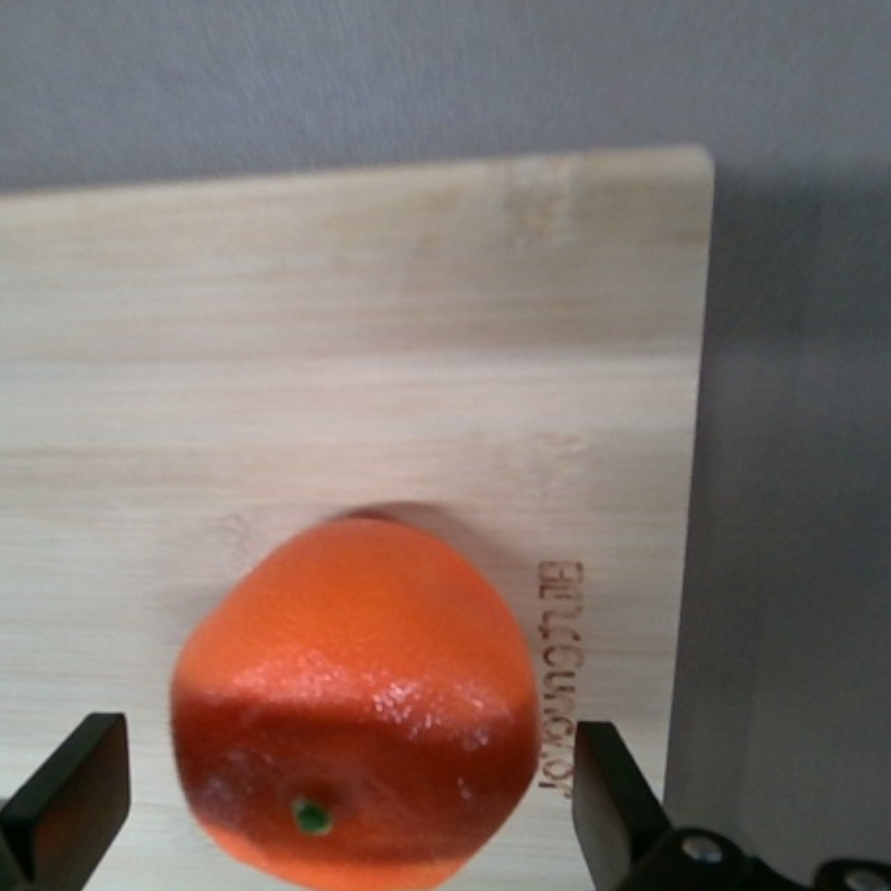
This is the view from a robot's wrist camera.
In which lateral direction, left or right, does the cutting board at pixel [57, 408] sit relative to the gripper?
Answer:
Left.
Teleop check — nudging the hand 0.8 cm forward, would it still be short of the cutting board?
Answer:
Yes.
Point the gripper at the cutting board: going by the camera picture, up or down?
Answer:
Up.
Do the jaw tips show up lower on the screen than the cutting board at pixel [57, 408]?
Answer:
Yes.
